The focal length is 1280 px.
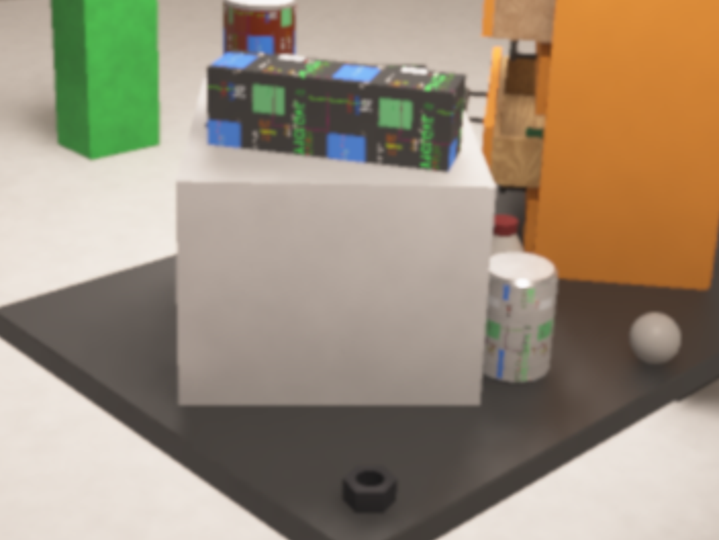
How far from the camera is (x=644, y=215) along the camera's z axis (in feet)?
4.694

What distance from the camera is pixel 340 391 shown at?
1193mm

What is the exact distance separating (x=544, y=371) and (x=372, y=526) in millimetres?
298

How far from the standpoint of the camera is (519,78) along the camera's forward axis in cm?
178.9

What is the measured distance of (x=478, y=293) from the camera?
1.158 meters

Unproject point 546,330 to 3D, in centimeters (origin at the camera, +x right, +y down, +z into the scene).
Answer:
(18.0, 5.8, 122.8)

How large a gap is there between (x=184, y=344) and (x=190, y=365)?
21 mm

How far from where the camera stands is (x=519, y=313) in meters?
1.208

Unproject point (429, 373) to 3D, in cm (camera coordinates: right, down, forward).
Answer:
(6.5, 9.5, 118.9)

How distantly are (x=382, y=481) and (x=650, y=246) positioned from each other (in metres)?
0.535

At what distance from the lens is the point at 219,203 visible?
111.2cm

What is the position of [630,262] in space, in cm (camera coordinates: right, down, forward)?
(31.1, -0.8, 145.6)

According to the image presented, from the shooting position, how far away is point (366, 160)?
1.161 m

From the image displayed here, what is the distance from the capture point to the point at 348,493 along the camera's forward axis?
104.7 cm

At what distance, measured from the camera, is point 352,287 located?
1.150 meters
